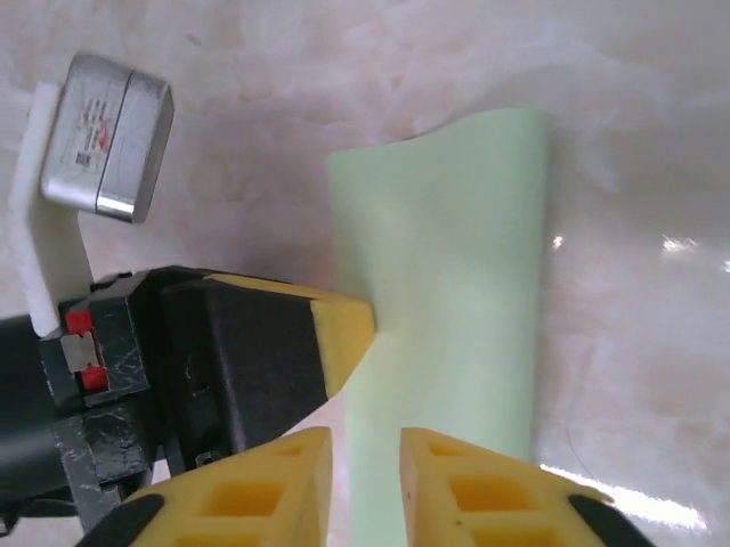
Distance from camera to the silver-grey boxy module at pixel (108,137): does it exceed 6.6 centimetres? Yes.
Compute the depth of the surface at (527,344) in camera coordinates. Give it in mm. I'd say 156 millimetres.
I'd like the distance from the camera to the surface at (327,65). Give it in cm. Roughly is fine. 18 centimetres from the camera.
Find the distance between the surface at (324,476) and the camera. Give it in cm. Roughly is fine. Estimated at 8 centimetres.
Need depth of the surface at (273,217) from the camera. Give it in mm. Depth: 197 millimetres.
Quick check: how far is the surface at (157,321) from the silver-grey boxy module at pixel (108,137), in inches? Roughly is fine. Somewhere around 2 inches.
